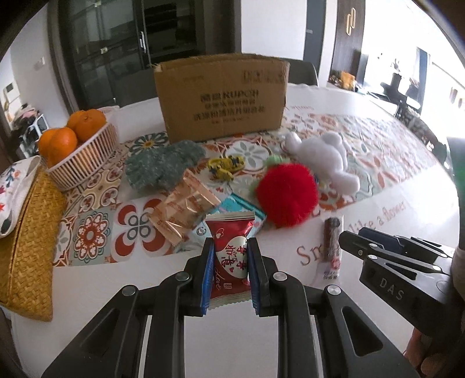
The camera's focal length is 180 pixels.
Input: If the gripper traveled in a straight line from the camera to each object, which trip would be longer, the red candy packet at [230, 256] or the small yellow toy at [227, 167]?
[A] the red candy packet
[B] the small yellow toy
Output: B
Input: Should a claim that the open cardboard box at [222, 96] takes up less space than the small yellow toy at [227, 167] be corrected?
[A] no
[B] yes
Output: B
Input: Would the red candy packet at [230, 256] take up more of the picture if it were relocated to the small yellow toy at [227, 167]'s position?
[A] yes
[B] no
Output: B
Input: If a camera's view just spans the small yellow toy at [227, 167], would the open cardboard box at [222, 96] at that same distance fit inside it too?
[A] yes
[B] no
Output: B
